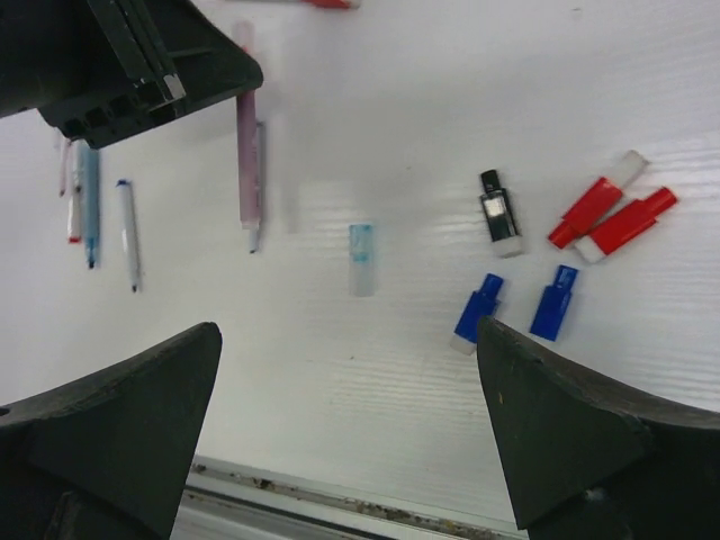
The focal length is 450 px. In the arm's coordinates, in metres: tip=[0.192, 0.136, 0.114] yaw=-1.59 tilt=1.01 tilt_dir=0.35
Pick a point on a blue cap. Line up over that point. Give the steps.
Blue cap: at (558, 293)
Spot straight below the gripper: (441, 315)
Error right in the image ~ 0.057 m
Error up in the image ~ 0.011 m
Image right, in the arm's axes = (cos(yaw), sin(yaw)) = (cos(-1.59), sin(-1.59)) = (-0.019, -1.000)
Image up, in the arm's axes = (-sin(yaw), cos(yaw)) = (1.000, -0.019)
Move = error right * image right + error up * image up = 0.057 * (-0.019, -1.000) + 0.011 * (1.000, -0.019) = (0.010, -0.057) m
Target = tip + move = (0.192, 0.136) + (0.010, -0.057) = (0.202, 0.079) m
Length of the move = sqrt(0.010**2 + (-0.057)**2) = 0.058 m
Lined up before moving (within 0.02 m)? 0.058 >= 0.02, so no
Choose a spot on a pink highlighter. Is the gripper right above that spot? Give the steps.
Pink highlighter: at (249, 168)
Spot straight below the gripper: (441, 315)
Error right in the image ~ -0.111 m
Error up in the image ~ 0.087 m
Image right, in the arm's axes = (cos(yaw), sin(yaw)) = (cos(-1.59), sin(-1.59)) = (-0.019, -1.000)
Image up, in the arm's axes = (-sin(yaw), cos(yaw)) = (1.000, -0.019)
Move = error right * image right + error up * image up = -0.111 * (-0.019, -1.000) + 0.087 * (1.000, -0.019) = (0.089, 0.109) m
Target = tip + move = (0.192, 0.136) + (0.089, 0.109) = (0.281, 0.245) m
Length of the move = sqrt(0.089**2 + 0.109**2) = 0.141 m
Lined up (within 0.02 m)? 0.141 >= 0.02, so no
